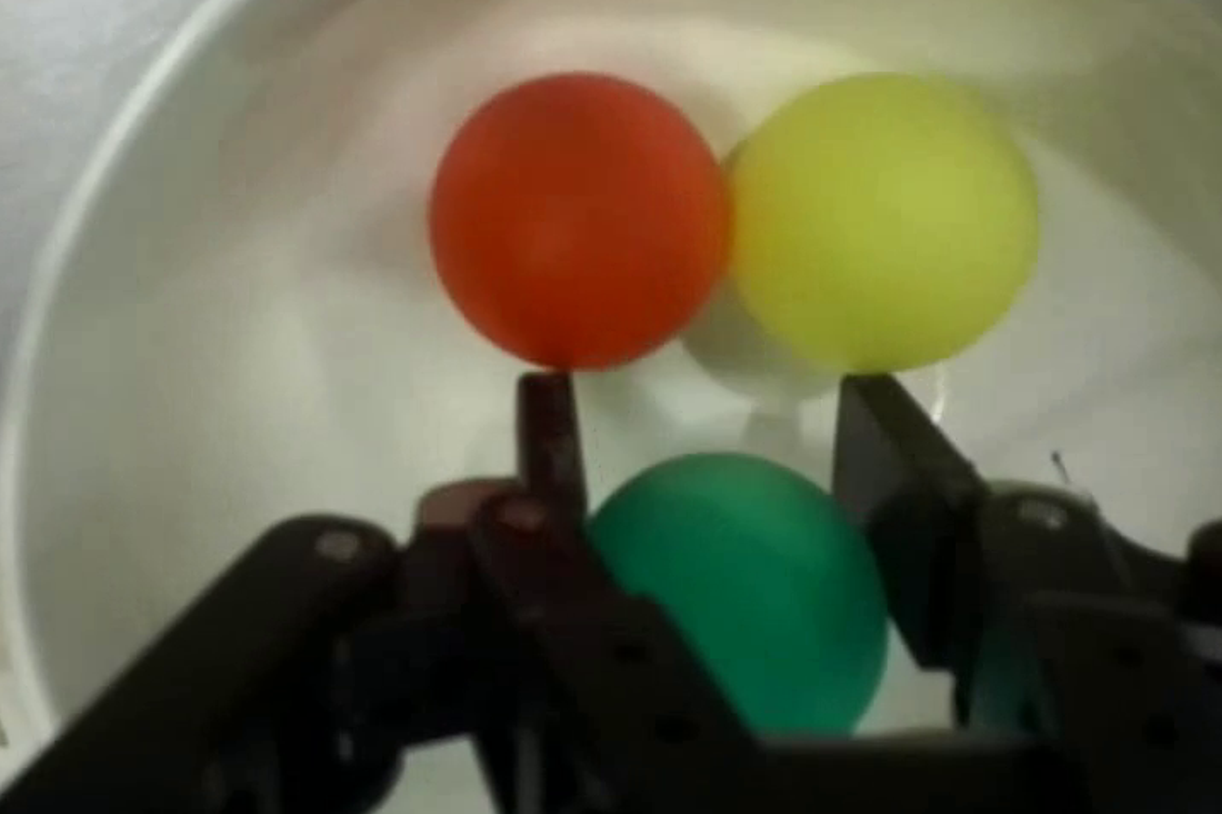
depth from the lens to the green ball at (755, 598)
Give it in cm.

15.0 centimeters.

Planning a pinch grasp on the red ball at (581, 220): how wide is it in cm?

4.1 centimeters.

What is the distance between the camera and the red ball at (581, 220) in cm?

16.3 centimeters.

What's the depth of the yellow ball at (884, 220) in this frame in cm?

16.5 centimeters.

